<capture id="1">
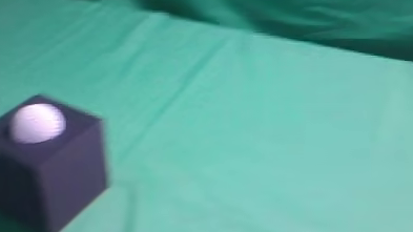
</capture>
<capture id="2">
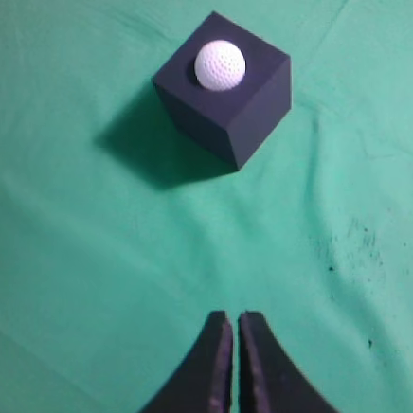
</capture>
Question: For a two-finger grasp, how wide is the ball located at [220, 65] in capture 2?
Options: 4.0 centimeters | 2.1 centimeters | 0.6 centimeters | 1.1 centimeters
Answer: 4.0 centimeters

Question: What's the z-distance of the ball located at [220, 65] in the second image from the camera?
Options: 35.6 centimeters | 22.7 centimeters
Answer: 35.6 centimeters

